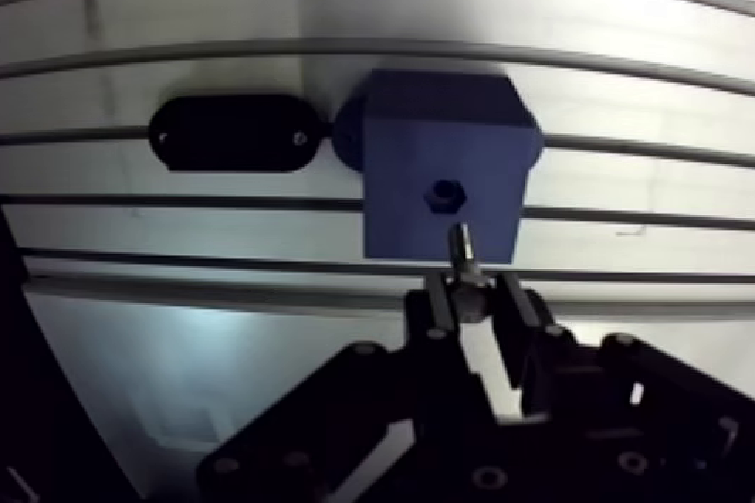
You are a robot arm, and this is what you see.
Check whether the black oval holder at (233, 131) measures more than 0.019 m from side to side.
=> yes
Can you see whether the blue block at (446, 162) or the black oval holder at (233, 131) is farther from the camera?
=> black oval holder
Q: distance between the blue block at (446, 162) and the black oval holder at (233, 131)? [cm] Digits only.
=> 12.7
